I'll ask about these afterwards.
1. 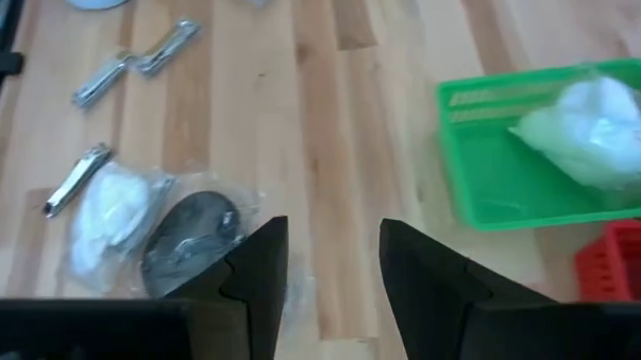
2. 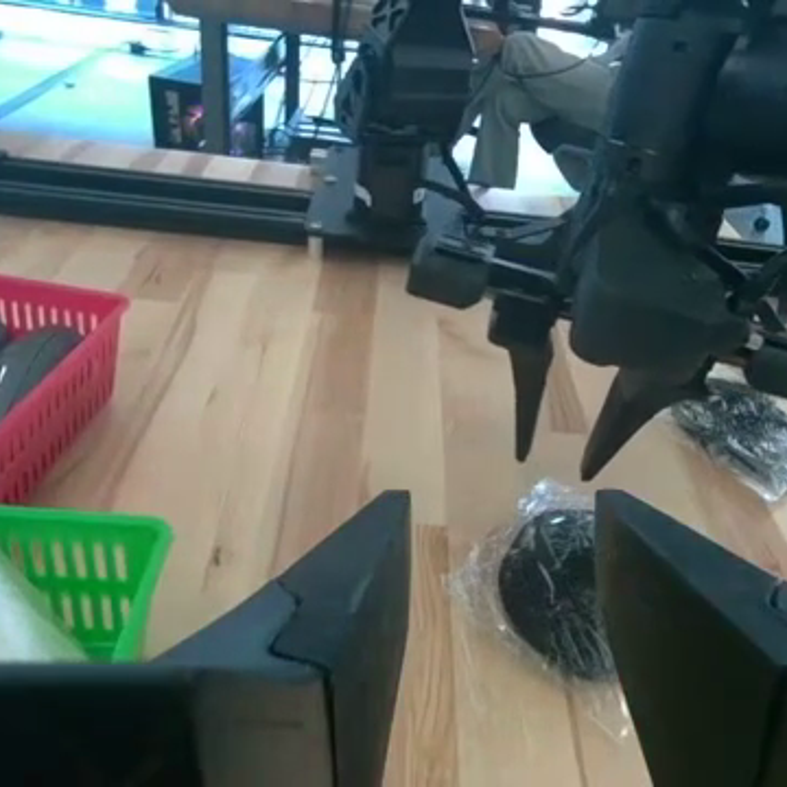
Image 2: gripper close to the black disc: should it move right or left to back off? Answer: left
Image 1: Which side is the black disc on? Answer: left
